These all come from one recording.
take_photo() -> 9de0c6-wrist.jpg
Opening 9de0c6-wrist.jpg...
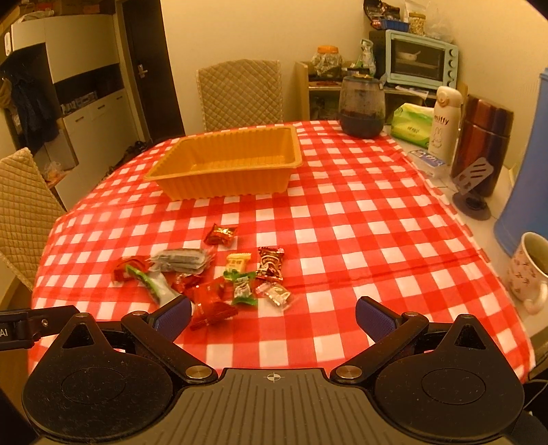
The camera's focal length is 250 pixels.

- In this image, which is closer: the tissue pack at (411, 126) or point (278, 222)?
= point (278, 222)
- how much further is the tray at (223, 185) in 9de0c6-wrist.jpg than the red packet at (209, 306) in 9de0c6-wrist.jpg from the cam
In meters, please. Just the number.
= 0.176
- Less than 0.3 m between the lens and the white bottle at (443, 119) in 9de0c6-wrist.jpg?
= No
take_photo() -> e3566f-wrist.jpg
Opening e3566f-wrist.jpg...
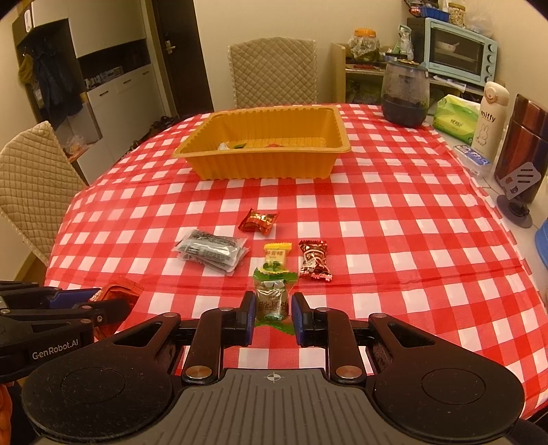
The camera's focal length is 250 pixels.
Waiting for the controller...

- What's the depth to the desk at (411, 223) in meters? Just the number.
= 0.311
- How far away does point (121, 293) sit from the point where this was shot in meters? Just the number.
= 0.180
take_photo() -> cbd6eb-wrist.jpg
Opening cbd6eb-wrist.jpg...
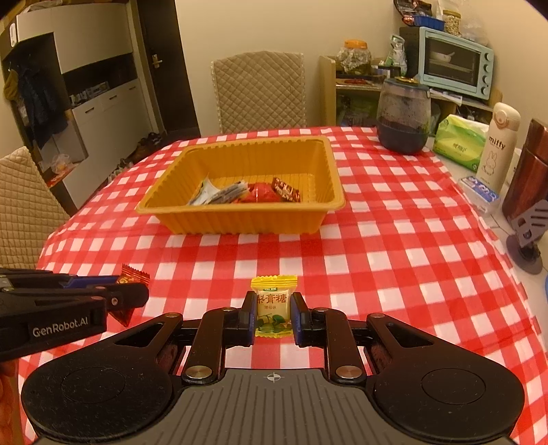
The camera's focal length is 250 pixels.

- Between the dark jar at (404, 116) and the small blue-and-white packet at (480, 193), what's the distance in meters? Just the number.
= 0.221
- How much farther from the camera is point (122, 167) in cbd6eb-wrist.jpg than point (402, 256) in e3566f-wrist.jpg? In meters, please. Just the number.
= 1.961
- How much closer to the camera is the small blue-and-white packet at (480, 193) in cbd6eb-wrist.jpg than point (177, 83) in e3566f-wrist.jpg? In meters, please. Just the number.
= 2.380
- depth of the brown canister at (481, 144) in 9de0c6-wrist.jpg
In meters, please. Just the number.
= 0.350
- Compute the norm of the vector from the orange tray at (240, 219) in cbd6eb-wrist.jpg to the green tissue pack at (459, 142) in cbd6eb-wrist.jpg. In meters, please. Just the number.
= 0.529
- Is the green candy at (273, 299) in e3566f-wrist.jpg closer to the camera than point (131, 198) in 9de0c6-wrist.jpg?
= Yes
